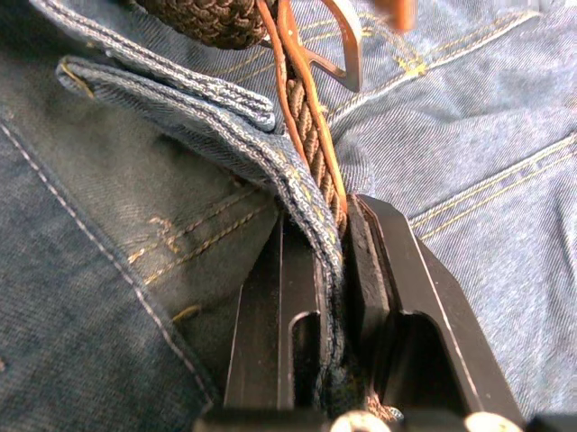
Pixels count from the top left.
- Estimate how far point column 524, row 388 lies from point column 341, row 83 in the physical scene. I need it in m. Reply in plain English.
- roughly 0.111 m
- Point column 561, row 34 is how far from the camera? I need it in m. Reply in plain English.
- I'd say 0.198 m.
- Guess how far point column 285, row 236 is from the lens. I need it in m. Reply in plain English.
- About 0.071 m.
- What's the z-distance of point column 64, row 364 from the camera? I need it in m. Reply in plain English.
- Approximately 0.076 m.
